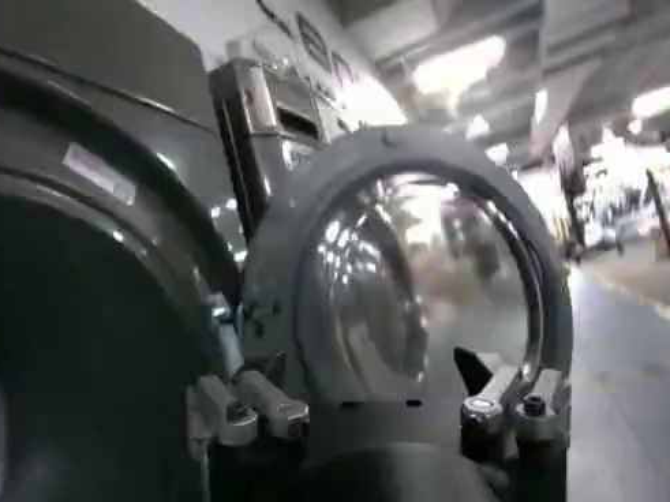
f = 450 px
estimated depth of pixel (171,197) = 47.9 cm
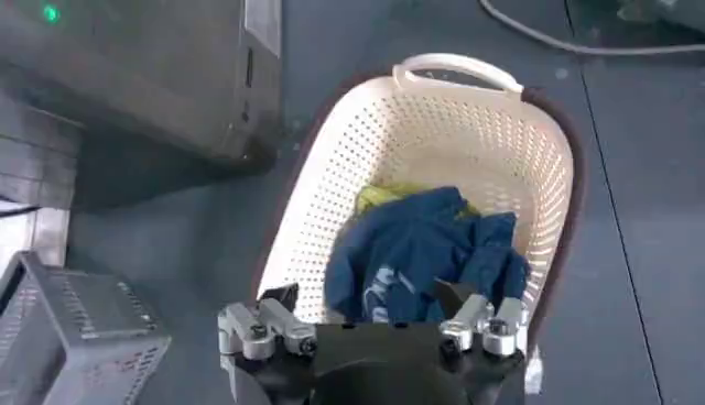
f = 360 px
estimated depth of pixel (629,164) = 56.1 cm
